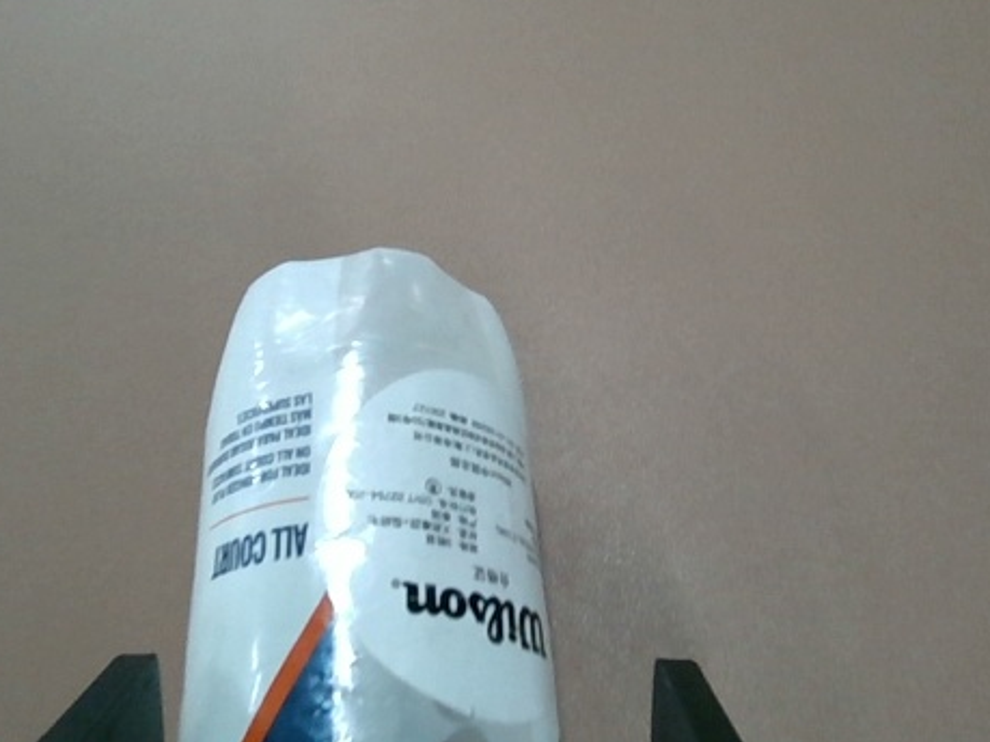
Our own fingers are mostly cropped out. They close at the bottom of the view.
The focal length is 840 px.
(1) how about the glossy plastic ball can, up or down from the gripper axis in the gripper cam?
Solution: up
